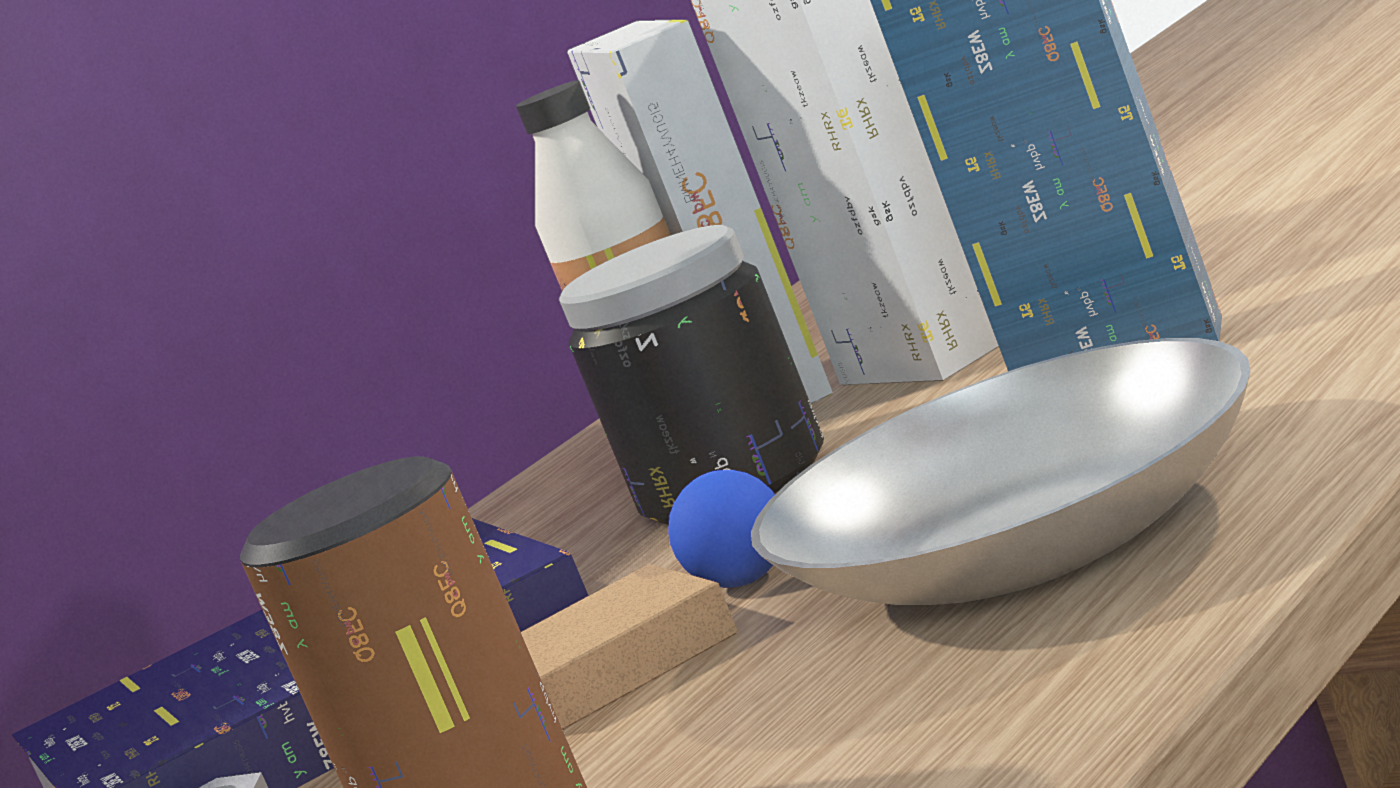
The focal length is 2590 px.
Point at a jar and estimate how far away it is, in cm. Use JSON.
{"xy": [689, 368], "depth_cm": 102.1}
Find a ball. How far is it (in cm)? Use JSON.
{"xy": [719, 527], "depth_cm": 92.2}
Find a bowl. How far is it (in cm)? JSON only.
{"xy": [1009, 475], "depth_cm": 92.0}
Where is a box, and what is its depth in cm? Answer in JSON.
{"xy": [625, 638], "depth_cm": 87.9}
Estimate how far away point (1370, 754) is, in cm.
228.3
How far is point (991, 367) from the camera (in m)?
1.10
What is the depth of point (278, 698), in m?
0.92
